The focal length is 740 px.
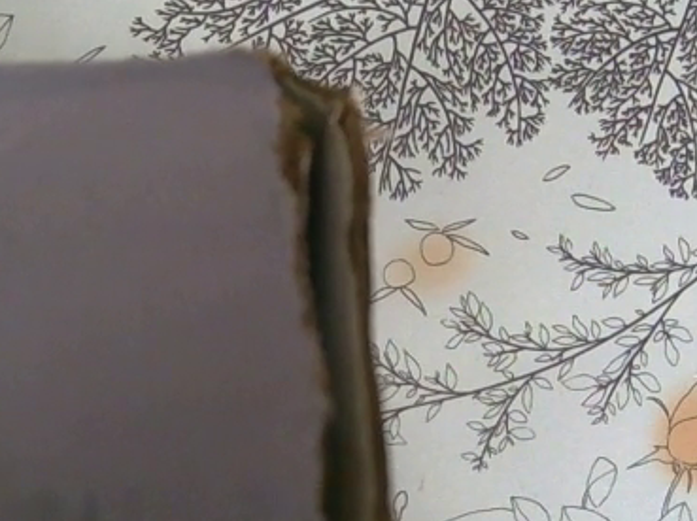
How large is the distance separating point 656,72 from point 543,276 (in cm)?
4.7

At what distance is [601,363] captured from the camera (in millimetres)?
155

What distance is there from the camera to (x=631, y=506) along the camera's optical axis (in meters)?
0.156

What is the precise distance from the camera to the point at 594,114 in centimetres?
15.4

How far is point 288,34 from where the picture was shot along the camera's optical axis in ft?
0.472

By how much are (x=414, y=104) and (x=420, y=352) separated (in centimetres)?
4.9

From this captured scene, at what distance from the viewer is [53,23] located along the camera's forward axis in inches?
5.38

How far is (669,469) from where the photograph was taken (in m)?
0.158

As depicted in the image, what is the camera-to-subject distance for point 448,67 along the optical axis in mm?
149

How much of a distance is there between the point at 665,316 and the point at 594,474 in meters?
0.035

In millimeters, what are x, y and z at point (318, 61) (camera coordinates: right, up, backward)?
(-6, 39, -145)

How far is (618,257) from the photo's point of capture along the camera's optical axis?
15.5cm

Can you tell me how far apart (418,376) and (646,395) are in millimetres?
48

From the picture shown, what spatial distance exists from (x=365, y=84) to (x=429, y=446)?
0.240 feet

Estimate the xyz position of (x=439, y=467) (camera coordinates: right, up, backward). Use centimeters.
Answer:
(1.8, -4.1, -15.0)

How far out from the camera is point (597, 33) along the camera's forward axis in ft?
0.506

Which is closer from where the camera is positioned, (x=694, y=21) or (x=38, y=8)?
(x=38, y=8)

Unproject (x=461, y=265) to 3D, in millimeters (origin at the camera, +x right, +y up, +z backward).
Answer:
(22, -1, -150)

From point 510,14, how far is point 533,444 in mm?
86
